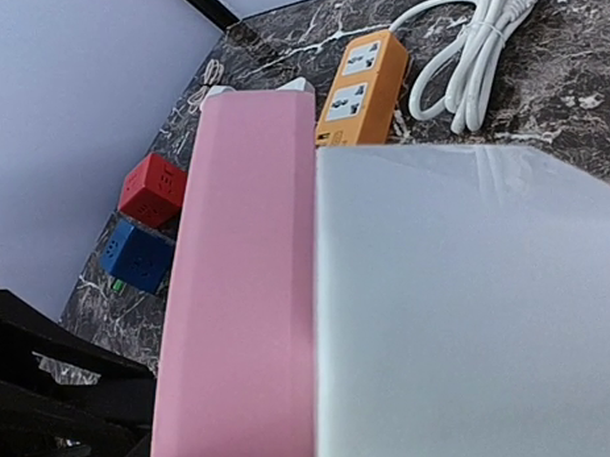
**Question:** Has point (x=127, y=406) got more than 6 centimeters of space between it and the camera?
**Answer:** Yes

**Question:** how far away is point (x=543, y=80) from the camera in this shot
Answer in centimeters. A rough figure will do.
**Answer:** It's about 26 centimeters away.

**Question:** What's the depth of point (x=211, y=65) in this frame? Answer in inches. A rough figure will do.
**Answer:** It's about 25 inches away.

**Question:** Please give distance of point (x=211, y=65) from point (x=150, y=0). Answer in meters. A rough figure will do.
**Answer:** Approximately 0.23 meters.

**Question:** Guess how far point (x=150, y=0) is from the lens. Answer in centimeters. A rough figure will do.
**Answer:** Somewhere near 71 centimeters.

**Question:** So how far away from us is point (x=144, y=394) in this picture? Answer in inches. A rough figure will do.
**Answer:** 6 inches or so.

